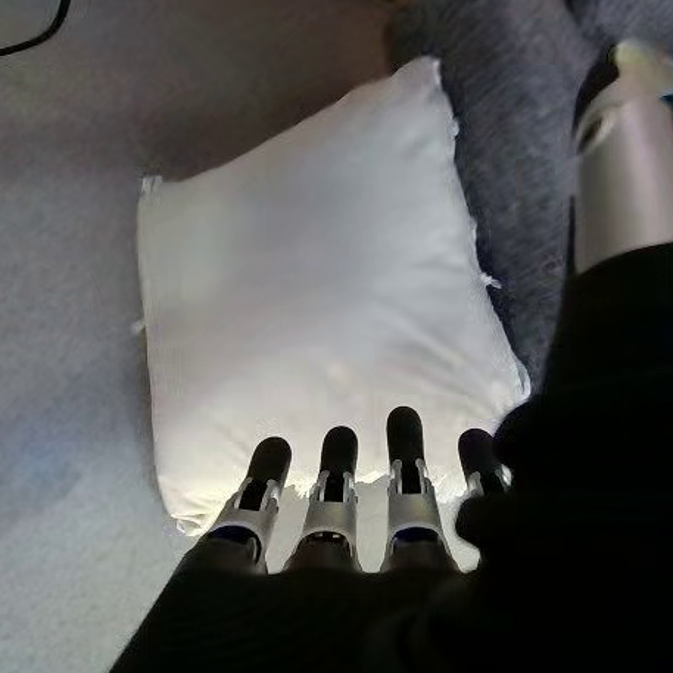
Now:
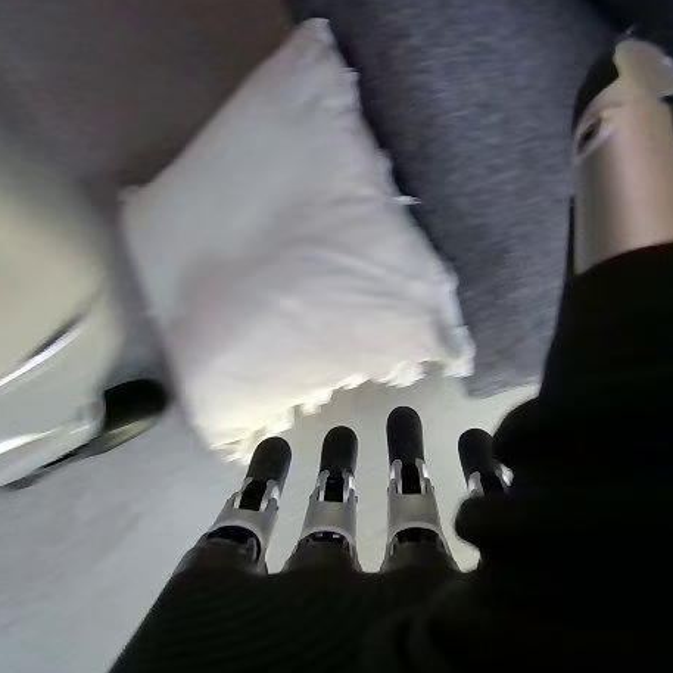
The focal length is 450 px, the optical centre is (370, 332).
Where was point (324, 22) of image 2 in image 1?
[437, 65]
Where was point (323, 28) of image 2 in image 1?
[436, 70]
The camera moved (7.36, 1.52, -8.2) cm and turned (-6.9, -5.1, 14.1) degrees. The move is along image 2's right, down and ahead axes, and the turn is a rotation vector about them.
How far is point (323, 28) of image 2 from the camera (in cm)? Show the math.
In image 1: (436, 70)
Lens distortion: small
With the camera's turn undone = (436, 70) rotated by (6.9, 5.1, -14.1) degrees = (405, -26)
Parallax in x = 405 - 323 = 82 px
Pixels from centre = 405 - 370 = 35 px
Depth = (focal length · move right - pixels from centre · move ahead) / parallax = (450 · 7.36 - 35 · (-8.2)) / 82 = (3312 - (-287)) / 82 = 3599 / 82 = 43.9 cm
